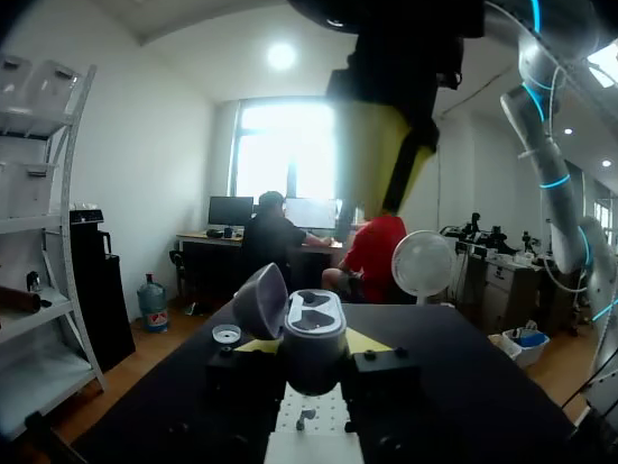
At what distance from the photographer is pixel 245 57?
180.0cm

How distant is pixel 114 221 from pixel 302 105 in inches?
97.77

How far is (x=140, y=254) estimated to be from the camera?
5.832 ft

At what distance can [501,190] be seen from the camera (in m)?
1.916

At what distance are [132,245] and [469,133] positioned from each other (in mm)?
3728

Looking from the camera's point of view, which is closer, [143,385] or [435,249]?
[143,385]

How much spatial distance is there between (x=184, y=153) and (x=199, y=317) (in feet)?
5.757

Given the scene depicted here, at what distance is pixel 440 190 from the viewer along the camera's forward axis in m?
2.631

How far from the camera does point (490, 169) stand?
1.993 meters

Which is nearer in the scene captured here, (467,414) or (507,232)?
(467,414)

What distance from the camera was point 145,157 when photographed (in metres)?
1.719

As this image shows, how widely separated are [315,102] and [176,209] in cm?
210.5

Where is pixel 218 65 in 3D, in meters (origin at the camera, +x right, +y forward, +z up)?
(-0.948, 1.881, 1.738)

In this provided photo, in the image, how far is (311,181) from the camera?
2799mm

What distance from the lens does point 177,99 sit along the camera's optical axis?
1.972 meters

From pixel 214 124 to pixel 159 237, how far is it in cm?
170.7

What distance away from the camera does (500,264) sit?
1361mm

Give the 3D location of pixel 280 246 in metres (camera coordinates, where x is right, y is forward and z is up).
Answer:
(-0.216, 1.807, -0.112)

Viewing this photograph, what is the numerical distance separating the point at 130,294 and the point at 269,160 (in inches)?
86.35

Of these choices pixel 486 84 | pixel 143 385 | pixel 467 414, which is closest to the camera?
pixel 467 414

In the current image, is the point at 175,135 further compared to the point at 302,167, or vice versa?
the point at 302,167

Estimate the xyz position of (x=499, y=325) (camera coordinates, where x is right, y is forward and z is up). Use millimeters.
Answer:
(1446, 1249, -692)

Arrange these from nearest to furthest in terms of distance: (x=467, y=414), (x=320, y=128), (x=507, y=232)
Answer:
(x=467, y=414), (x=507, y=232), (x=320, y=128)
